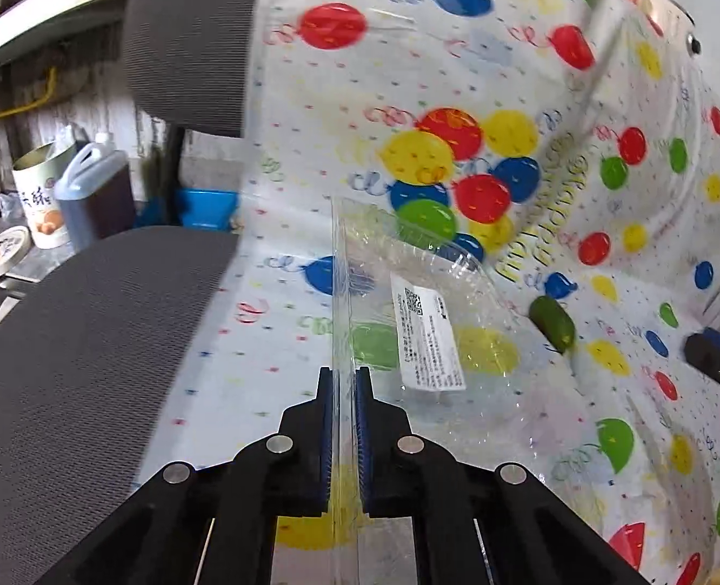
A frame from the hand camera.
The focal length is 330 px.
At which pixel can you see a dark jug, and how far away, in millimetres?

x=94, y=193, 497 mm

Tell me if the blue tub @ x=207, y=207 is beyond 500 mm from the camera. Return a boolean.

True

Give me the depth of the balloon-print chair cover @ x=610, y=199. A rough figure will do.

I'd estimate 261 mm.

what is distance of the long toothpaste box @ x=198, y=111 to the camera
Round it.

No long toothpaste box in view, so I can't say.

